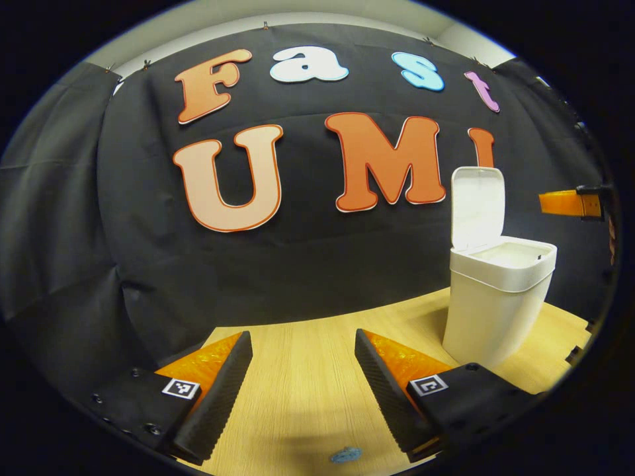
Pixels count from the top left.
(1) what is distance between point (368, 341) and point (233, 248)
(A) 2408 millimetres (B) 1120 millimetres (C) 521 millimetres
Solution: (C)
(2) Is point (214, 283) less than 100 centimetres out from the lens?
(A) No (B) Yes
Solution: (B)
